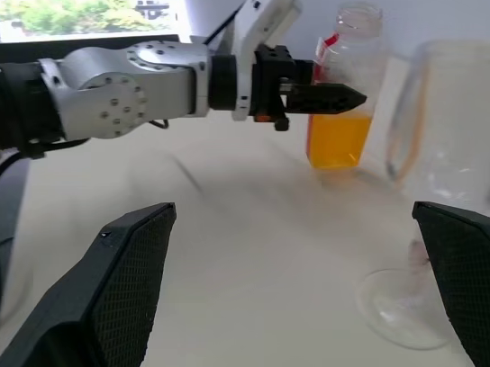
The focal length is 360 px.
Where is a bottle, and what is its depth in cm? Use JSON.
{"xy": [352, 57], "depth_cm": 31.5}
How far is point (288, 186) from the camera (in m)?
0.36
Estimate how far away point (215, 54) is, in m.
0.30
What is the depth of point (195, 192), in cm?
35.6
